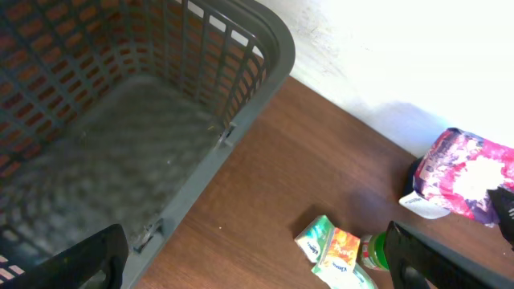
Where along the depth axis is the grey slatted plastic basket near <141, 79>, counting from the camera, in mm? Around 503 mm.
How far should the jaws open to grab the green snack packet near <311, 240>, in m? Around 0.044 m.
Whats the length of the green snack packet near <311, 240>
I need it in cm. Around 7.2 cm.
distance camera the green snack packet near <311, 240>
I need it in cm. Around 47.3 cm.
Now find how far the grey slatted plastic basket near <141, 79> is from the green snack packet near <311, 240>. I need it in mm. Around 441 mm.
